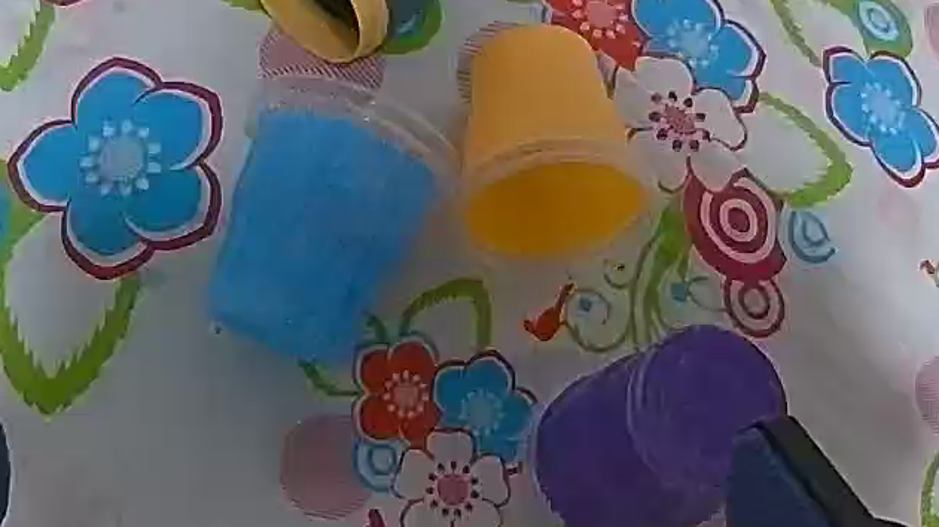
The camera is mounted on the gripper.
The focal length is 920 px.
If the robot grabbed the purple cup @ (x=636, y=442) when it meant to grab the blue cup @ (x=331, y=200), did it err to the left or right?
1) left 2) right
2
Tearing strips off a print of this image starting at its top, which of the orange cup @ (x=545, y=79) or the blue cup @ (x=331, y=200) is torn away first?
1) the orange cup 2) the blue cup
1
Approaching the blue cup @ (x=331, y=200) to sweep it over to the purple cup @ (x=636, y=442): come at it from the right or left, in camera terms?
1) right 2) left
2
